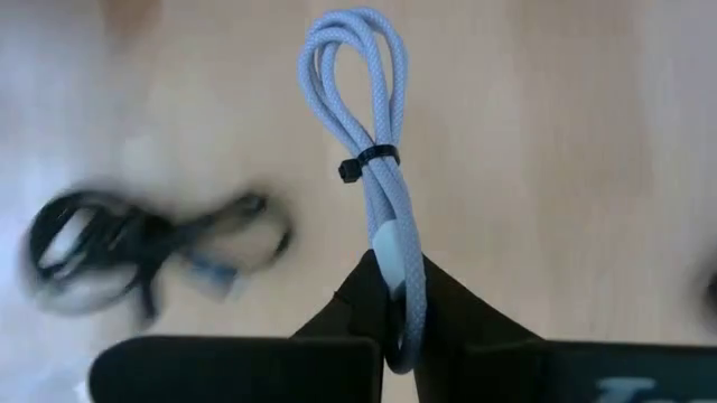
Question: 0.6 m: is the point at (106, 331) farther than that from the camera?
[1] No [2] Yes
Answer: 1

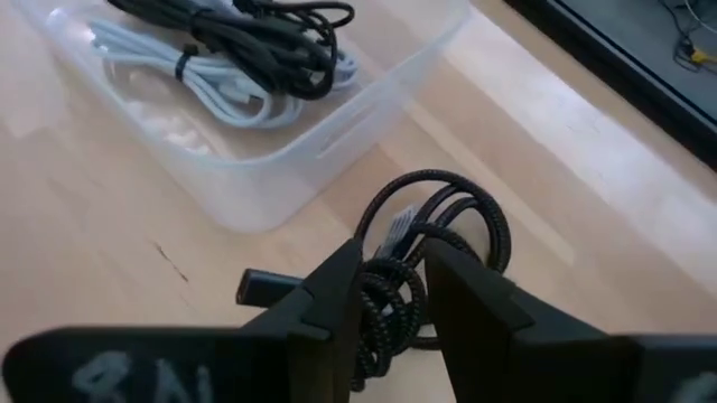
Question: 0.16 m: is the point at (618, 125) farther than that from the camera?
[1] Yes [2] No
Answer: 1

